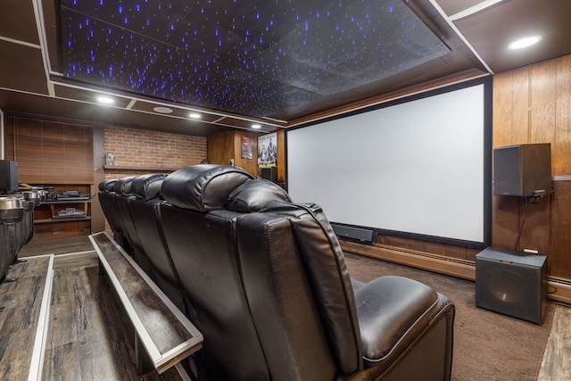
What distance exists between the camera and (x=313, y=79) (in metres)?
3.20

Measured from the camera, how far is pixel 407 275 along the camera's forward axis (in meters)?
3.20

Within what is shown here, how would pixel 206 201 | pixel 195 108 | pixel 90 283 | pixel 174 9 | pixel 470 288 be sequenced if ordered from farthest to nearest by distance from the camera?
pixel 195 108
pixel 470 288
pixel 90 283
pixel 174 9
pixel 206 201

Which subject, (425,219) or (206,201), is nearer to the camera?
(206,201)

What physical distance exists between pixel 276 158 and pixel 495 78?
3904mm

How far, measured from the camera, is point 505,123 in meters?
2.80

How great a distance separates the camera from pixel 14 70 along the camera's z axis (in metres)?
2.65

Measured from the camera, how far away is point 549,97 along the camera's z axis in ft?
8.41

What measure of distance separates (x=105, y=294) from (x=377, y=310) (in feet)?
7.25

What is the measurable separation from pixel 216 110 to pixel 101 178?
8.94ft

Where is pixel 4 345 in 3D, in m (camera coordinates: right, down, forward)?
(-1.37, 0.76, 1.27)

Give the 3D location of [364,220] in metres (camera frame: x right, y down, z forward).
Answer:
(1.24, 0.48, 4.11)

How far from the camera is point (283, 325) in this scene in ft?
2.08

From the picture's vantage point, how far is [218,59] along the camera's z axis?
8.68 ft

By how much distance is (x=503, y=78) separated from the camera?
9.24 ft

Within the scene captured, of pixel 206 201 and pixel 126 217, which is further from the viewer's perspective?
pixel 126 217

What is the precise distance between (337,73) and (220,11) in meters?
1.55

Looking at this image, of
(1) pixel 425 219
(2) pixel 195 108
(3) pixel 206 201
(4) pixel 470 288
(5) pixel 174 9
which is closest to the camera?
(3) pixel 206 201

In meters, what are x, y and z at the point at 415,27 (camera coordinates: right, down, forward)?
(1.05, -1.33, 2.12)

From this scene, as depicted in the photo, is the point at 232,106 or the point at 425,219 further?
the point at 232,106

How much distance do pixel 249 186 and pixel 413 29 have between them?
2.21 meters

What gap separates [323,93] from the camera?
3699mm

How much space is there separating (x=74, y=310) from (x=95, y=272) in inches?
33.1
